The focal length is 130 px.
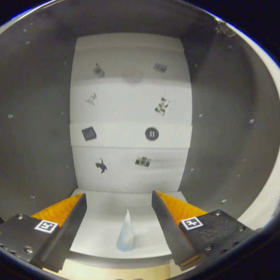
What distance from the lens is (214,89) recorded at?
0.223 meters

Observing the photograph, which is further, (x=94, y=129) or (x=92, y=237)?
(x=94, y=129)

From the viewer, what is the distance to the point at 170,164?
35.7cm

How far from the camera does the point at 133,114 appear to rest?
1.071 ft

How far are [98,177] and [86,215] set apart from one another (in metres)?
0.143

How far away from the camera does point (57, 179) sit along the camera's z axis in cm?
24.0

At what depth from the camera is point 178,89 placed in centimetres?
32.3

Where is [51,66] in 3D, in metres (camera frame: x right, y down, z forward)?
(-0.188, -0.198, 0.187)

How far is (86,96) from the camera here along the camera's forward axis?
30.6cm

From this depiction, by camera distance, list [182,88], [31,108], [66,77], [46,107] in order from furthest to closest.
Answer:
[182,88] > [66,77] > [46,107] > [31,108]

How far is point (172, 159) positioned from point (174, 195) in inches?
4.94

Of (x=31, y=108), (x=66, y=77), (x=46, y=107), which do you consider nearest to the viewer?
(x=31, y=108)

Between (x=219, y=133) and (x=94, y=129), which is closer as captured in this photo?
(x=219, y=133)

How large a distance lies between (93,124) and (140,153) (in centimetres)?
15.4

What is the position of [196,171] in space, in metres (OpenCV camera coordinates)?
(0.149, 0.091, 0.299)

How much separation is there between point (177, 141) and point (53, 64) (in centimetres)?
39.3

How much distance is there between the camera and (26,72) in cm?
12.0

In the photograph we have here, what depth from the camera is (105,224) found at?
0.689 feet

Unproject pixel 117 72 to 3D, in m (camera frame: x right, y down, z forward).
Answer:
(-0.052, -0.214, 0.302)

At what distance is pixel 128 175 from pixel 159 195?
0.760 feet

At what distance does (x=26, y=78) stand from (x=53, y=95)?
0.313ft

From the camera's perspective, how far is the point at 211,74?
0.696 feet
